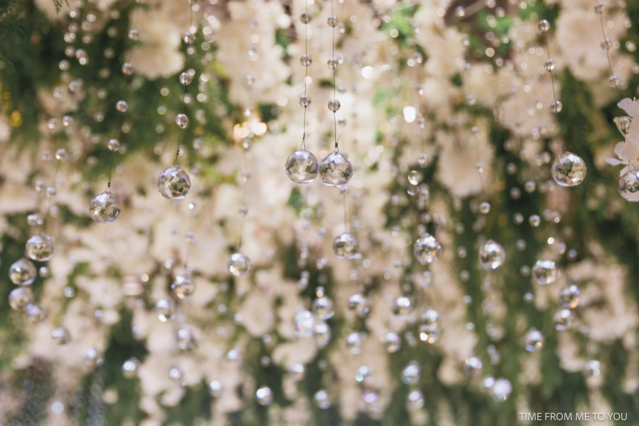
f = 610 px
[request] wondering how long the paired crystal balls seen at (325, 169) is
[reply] approximately 2.4 inches
